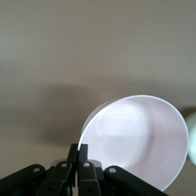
Taking depth into account, the surface at <173, 36> and the surface at <154, 118> are 7.3 inches apart.
The distance between the lens and the surface at <176, 34> is 11.5 inches.
Seen from the camera, the surface at <105, 130> lies at a depth of 7.5 inches.
The distance of the surface at <4, 131> from the surface at <95, 17> is about 10.3 inches.
The nearer to the camera, of the surface at <42, 7> and the surface at <173, 36>, is the surface at <42, 7>.
The surface at <95, 17> sits 10.6 inches from the camera.
The camera is separated from the surface at <154, 118> by 7.4 inches.
